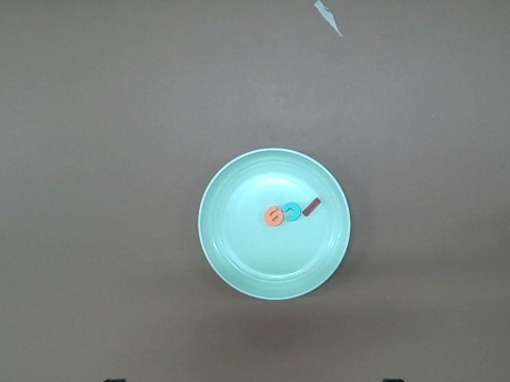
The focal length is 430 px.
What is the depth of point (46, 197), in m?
0.59
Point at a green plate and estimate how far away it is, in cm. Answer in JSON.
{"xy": [278, 262], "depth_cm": 57.9}
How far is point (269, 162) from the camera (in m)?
0.56
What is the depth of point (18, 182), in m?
0.59
